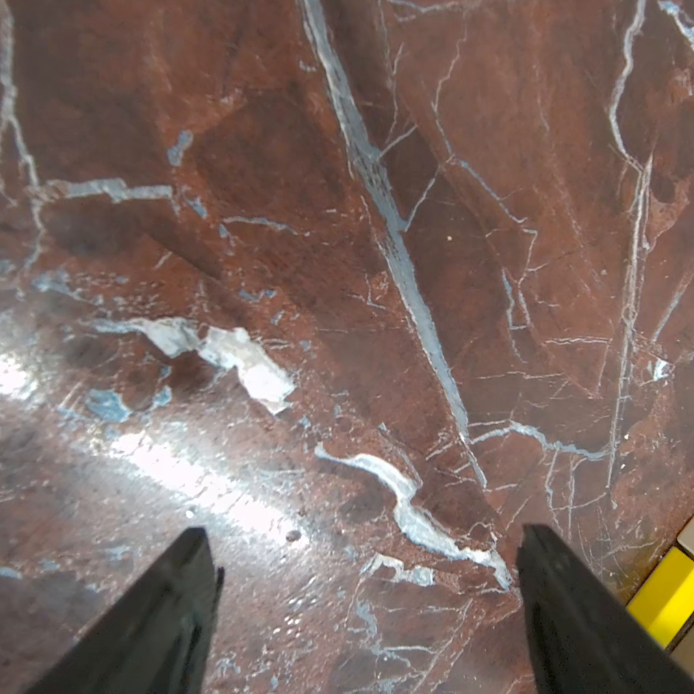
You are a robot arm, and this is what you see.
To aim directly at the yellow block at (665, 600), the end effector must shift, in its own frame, down.
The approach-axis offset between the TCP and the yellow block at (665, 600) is 8.1 cm.
